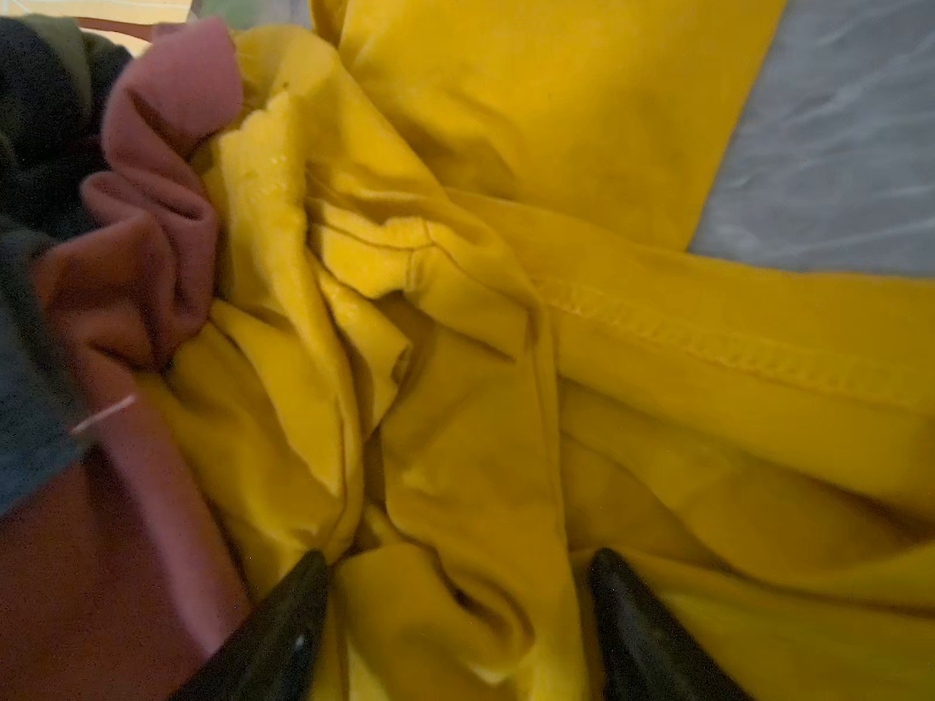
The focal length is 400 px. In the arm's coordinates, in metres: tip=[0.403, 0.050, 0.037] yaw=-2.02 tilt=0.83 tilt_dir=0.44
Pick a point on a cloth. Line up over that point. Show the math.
Cloth: at (472, 389)
Where the gripper would land: (453, 573)
Error right in the picture ~ 0.008 m
Error up in the picture ~ 0.041 m
Picture right, in the arm's axes = (cos(yaw), sin(yaw)) = (cos(-2.02), sin(-2.02)) = (-0.434, -0.901)
Picture up, in the arm's axes = (-sin(yaw), cos(yaw)) = (0.901, -0.434)
Move = error right * picture right + error up * picture up = 0.008 * (-0.434, -0.901) + 0.041 * (0.901, -0.434) = (0.033, -0.025) m
Target = tip + move = (0.403, 0.050) + (0.033, -0.025) = (0.436, 0.025) m
Distance to move = sqrt(0.033**2 + (-0.025)**2) = 0.041 m
Lined up already (within 0.02 m)? 0.041 >= 0.02, so no
